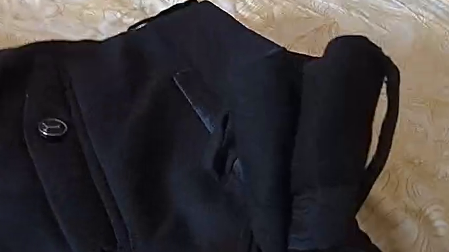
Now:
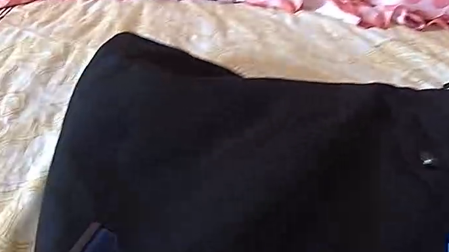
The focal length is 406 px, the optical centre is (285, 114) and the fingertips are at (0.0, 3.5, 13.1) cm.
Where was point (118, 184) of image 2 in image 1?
out of view
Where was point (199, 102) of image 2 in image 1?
out of view
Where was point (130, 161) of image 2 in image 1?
out of view
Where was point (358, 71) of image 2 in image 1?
[59, 24]
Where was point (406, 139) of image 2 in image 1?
[31, 108]
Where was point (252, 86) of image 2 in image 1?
out of view
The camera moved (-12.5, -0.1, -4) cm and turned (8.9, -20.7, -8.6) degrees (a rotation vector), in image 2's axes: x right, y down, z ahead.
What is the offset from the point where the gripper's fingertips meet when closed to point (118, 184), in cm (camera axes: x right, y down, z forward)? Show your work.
Match in image 1: out of view, so can't triangulate
Depth by eye ~ 18.1 cm
Right of the camera ~ -8.0 cm
Down from the camera ~ 3.3 cm
From the fingertips = (right, down, depth) - fingertips = (-8.0, 3.3, 18.1) - (0.0, 3.5, 13.1) = (-8.0, -0.2, 5.0) cm
Would closing now pinch that exact spot? no
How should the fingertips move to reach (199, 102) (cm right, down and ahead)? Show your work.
Match in image 1: out of view, so can't triangulate
Depth by eye ~ 23.1 cm
Right of the camera = (x - centre x) * depth / focal length = (199 - 285) * 23.1 / 406 = -4.9 cm
Down from the camera = (y - centre y) * depth / focal length = (102 - 114) * 23.1 / 406 = -0.7 cm
From the fingertips = (right, down, depth) - fingertips = (-4.9, -0.7, 23.1) - (0.0, 3.5, 13.1) = (-4.9, -4.2, 10.0) cm
Would closing now pinch that exact spot? no
